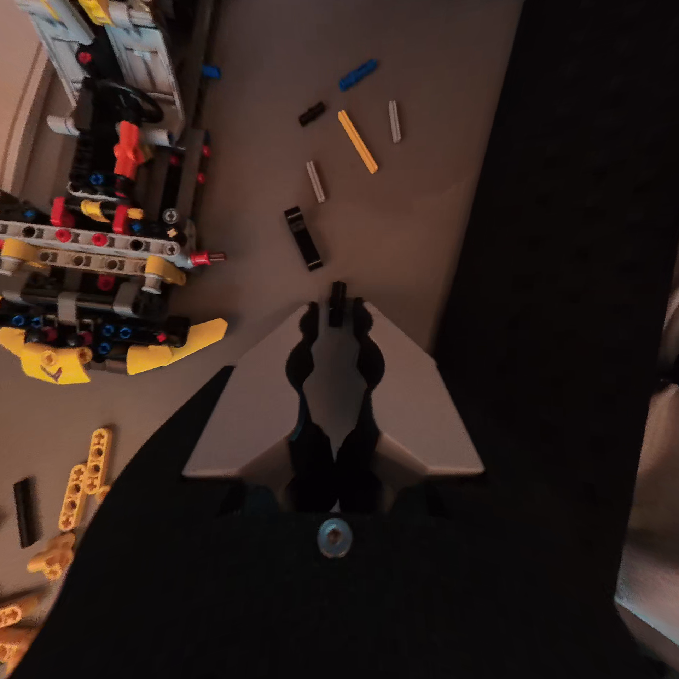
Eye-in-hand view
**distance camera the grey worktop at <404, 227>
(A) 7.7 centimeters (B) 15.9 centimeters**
(B) 15.9 centimeters

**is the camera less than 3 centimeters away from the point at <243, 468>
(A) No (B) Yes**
(A) No

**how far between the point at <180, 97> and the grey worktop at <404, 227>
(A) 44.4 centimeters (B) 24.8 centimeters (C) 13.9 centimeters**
(C) 13.9 centimeters

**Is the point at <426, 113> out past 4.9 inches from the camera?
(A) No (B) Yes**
(B) Yes

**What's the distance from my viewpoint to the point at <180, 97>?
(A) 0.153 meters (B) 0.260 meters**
(A) 0.153 meters

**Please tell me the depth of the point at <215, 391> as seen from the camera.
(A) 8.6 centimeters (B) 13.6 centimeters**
(A) 8.6 centimeters

